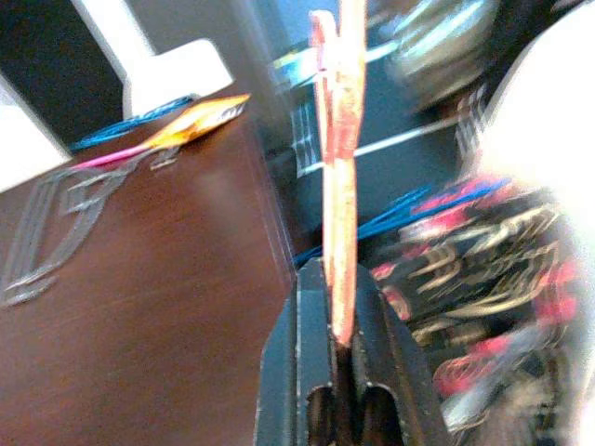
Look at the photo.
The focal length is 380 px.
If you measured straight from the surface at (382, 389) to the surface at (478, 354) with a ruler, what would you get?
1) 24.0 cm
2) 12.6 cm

1

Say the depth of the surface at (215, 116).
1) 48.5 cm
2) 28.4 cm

1

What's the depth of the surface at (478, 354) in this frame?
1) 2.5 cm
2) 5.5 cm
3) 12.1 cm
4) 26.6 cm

4

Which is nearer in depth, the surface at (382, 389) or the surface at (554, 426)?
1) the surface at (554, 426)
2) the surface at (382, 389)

2

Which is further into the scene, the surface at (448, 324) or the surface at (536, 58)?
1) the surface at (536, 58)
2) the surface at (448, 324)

1

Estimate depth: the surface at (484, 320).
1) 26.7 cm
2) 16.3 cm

1

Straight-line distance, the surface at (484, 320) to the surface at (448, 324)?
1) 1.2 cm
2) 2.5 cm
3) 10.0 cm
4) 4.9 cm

2

